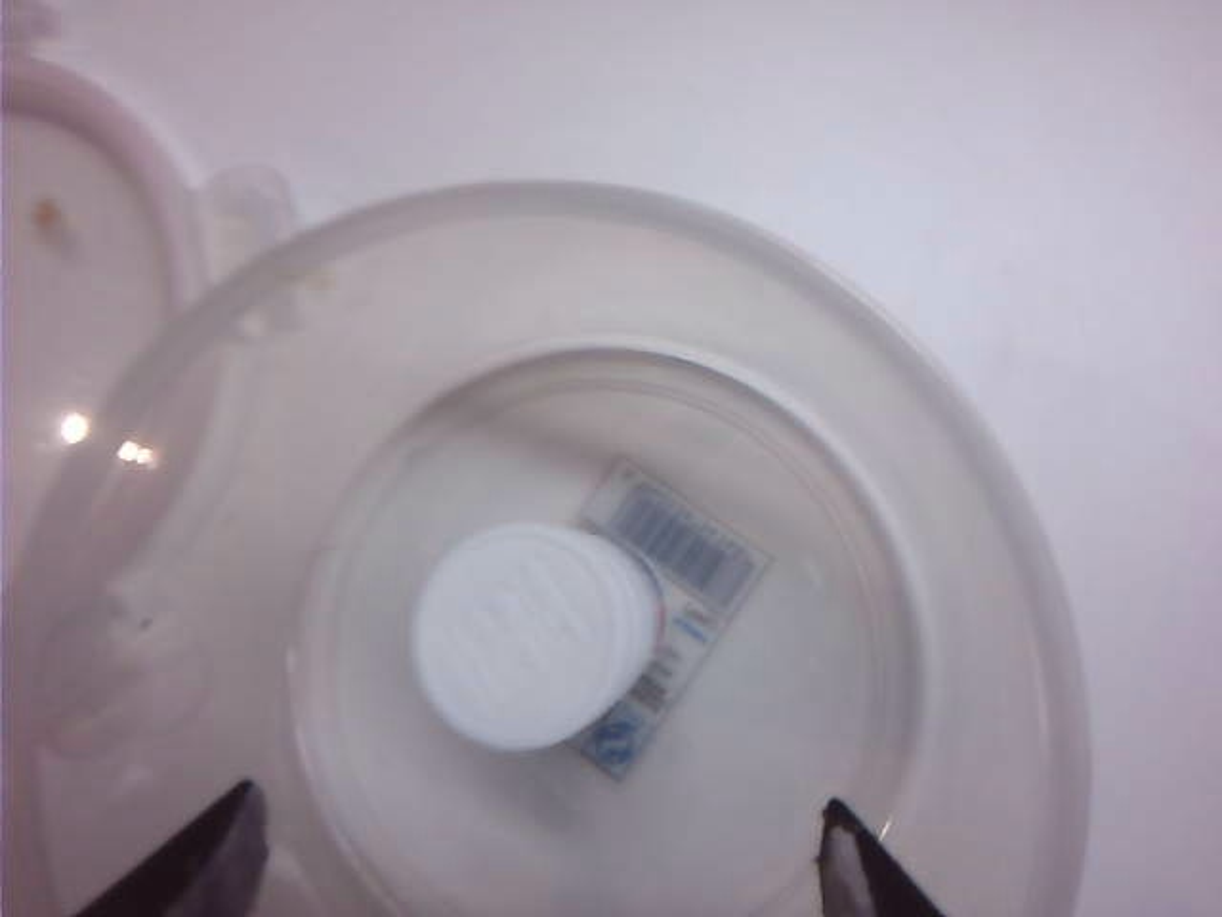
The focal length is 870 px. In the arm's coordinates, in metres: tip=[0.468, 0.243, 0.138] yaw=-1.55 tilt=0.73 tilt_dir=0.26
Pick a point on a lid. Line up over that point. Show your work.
Lid: pixel (608, 362)
Spot straight below the gripper: (674, 696)
Gap right in the image ≈ -0.016 m
Gap up in the image ≈ 0.074 m
Image right, in the arm's axes = (cos(yaw), sin(yaw)) = (cos(-1.55), sin(-1.55)) = (0.021, -1.000)
Image up, in the arm's axes = (-sin(yaw), cos(yaw)) = (1.000, 0.021)
Move = gap right * image right + gap up * image up = -0.016 * (0.021, -1.000) + 0.074 * (1.000, 0.021) = (0.074, 0.018) m
New position = tip + move = (0.468, 0.243) + (0.074, 0.018) = (0.542, 0.261) m
Distance to move = sqrt(0.074^2 + 0.018^2) = 0.076 m
Lined up before the move (within 0.02 m)? 0.076 >= 0.02, so no
